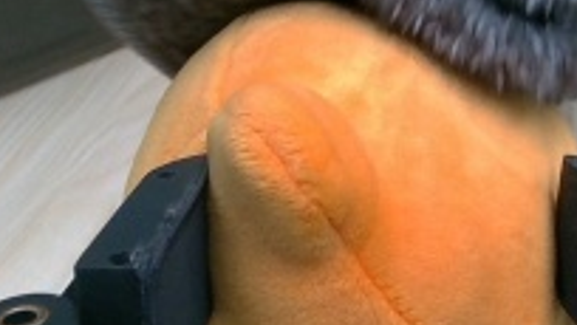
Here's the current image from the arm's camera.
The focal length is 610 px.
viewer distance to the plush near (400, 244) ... 8 centimeters
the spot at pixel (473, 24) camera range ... 11 centimeters
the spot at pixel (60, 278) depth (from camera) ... 23 centimeters
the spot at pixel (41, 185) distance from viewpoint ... 26 centimeters
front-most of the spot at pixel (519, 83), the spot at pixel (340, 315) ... the spot at pixel (340, 315)
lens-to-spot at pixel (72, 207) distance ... 25 centimeters
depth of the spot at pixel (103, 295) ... 7 centimeters
